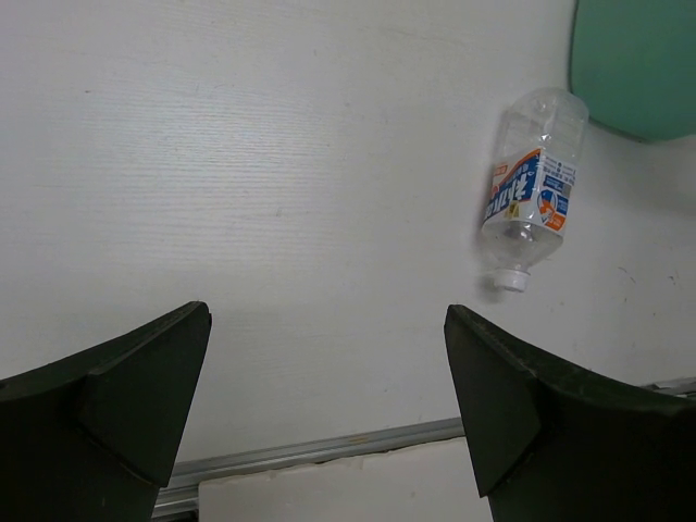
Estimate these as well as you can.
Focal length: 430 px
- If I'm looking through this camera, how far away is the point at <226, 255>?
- Roughly 35.5 cm
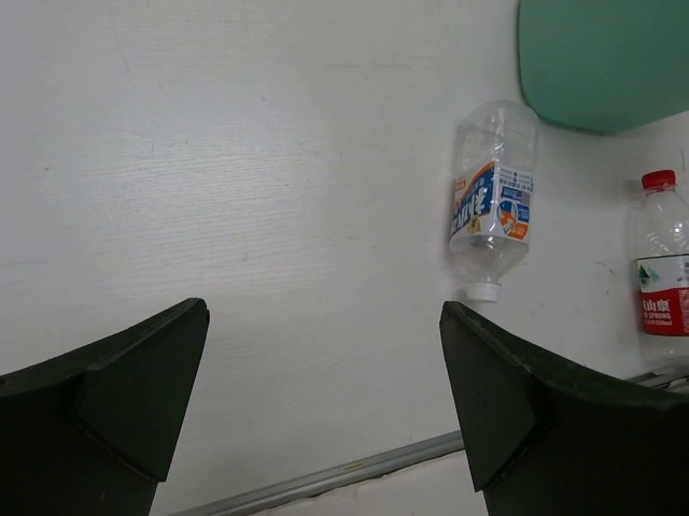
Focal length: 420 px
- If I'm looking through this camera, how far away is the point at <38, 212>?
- Roughly 33.2 cm
